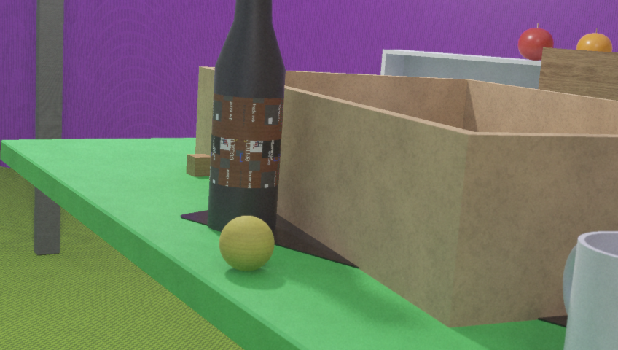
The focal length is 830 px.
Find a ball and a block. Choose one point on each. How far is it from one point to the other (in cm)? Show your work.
Ball: pixel (246, 243), depth ≈ 57.7 cm
Block: pixel (198, 165), depth ≈ 94.7 cm
Difference across the image ≈ 10.2 cm
Depth difference = 94.7 - 57.7 = 37.0 cm
Straight-line distance = √(difference across the image² + depth difference²) = √(10.2² + 37.0²) = 38.4 cm
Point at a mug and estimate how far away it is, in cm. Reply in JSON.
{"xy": [592, 292], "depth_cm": 40.5}
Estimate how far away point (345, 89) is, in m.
1.101
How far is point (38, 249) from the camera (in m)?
2.771
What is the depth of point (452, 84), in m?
1.163
